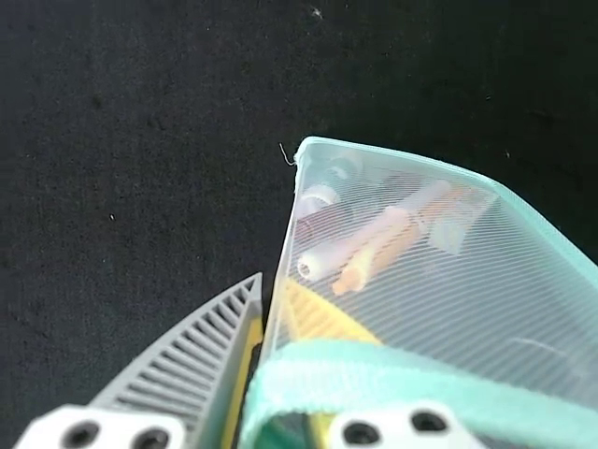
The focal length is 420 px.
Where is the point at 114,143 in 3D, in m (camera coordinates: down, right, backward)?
(-0.042, -0.098, -0.240)

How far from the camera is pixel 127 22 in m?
0.23

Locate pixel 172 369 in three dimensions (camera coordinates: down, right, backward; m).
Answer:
(0.033, -0.025, -0.092)

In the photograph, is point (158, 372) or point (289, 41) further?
point (289, 41)

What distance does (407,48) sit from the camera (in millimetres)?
229

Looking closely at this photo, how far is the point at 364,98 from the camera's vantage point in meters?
0.23

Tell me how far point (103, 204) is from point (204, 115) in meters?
0.08

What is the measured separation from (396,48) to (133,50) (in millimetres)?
142

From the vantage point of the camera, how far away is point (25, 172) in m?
0.24

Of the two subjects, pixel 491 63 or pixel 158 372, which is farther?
pixel 491 63

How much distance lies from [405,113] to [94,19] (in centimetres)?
17.6

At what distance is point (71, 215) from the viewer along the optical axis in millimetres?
248

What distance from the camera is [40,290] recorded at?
25.6 cm

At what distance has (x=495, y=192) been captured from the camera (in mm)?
234

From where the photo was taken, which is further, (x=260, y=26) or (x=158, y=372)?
(x=260, y=26)

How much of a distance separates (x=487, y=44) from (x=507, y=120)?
4.2cm

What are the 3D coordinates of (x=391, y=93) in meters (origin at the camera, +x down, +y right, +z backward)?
(-0.069, 0.056, -0.233)

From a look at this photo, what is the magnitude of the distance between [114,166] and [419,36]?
18.3 centimetres

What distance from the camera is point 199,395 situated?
0.282 feet

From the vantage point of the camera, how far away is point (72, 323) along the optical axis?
0.26 meters

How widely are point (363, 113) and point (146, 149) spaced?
0.12 meters
